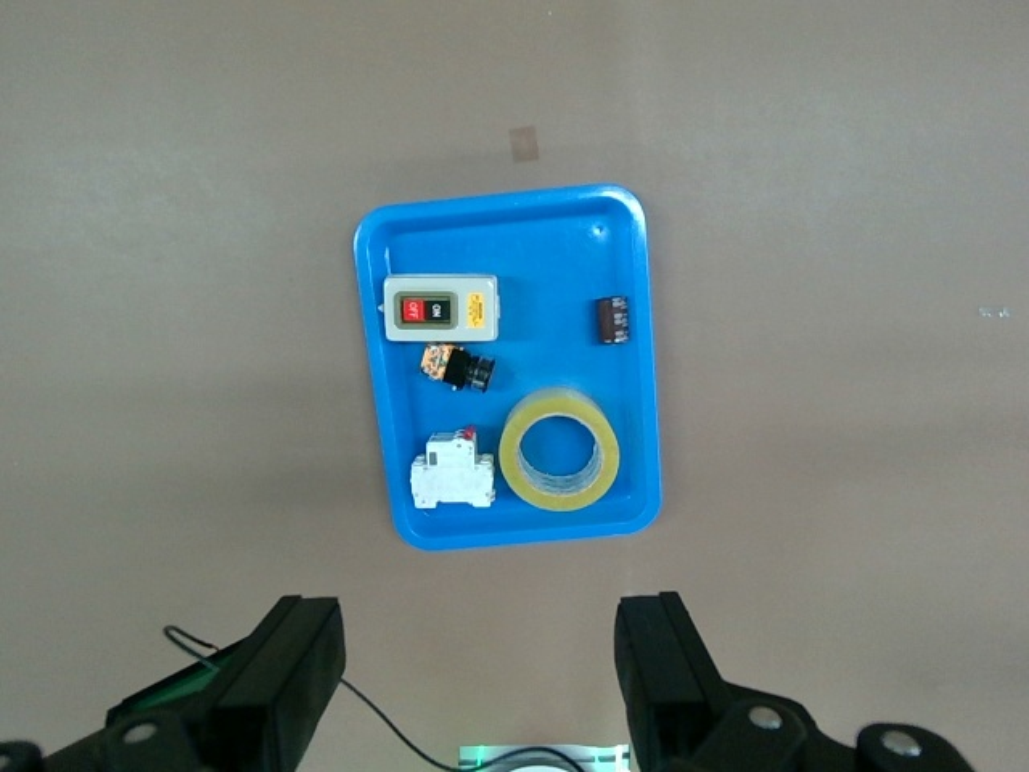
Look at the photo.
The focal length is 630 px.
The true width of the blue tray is 264 millimetres.
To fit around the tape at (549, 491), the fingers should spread 109 millimetres.
